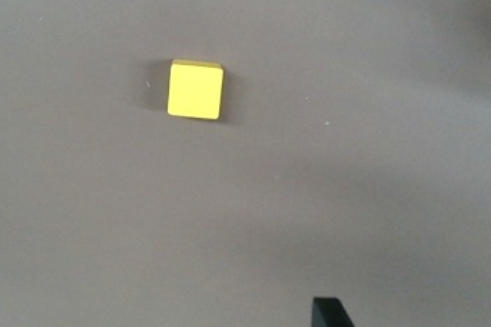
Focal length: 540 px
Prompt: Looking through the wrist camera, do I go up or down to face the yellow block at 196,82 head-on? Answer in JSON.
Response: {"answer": "up"}

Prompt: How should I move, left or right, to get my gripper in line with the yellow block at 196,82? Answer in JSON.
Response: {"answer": "right"}

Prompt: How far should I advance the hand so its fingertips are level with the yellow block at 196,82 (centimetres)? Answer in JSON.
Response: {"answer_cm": 37}

